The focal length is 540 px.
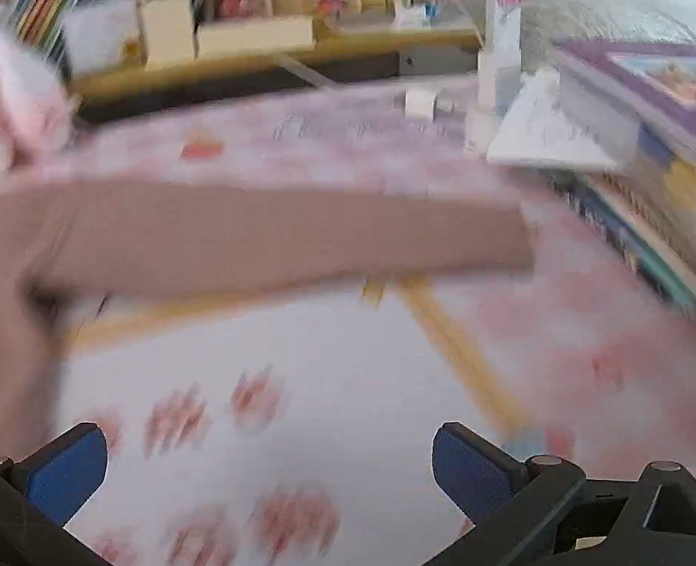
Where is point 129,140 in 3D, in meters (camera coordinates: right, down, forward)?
(-0.196, -0.132, 0.464)

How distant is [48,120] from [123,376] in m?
0.302

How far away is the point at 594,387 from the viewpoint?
0.786 feet

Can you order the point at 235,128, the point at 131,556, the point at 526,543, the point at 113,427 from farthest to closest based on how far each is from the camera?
the point at 235,128
the point at 113,427
the point at 131,556
the point at 526,543

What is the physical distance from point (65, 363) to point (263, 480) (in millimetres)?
124

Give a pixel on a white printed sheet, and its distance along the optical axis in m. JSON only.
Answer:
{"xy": [285, 397], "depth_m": 0.235}

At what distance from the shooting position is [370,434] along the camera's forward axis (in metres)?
0.221

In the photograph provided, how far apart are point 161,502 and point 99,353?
0.313ft

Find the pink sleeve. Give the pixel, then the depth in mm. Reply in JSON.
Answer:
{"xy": [285, 235], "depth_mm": 331}

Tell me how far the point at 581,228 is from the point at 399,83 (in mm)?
299

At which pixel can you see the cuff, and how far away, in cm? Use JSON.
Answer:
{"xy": [506, 242], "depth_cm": 32.9}

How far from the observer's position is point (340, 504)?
0.194m

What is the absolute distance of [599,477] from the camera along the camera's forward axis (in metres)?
0.201

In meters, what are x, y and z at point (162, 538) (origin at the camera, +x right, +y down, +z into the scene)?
(-0.066, 0.094, 0.178)

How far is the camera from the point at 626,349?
25.9cm

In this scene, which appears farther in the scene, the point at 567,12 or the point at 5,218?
the point at 567,12

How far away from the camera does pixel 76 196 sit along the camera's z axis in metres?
0.364

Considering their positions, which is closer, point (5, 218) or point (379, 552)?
point (379, 552)

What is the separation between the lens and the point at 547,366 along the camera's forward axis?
0.251m

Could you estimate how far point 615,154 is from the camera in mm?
297
